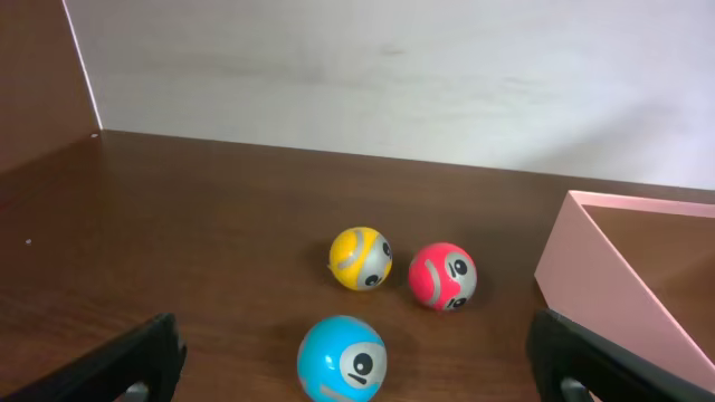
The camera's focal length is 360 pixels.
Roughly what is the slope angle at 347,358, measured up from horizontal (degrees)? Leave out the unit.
32
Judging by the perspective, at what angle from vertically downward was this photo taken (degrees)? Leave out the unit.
60
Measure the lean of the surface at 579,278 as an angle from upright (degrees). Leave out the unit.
2
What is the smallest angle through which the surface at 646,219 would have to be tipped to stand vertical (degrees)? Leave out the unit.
1
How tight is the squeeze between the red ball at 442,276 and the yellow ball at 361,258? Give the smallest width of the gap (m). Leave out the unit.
0.017
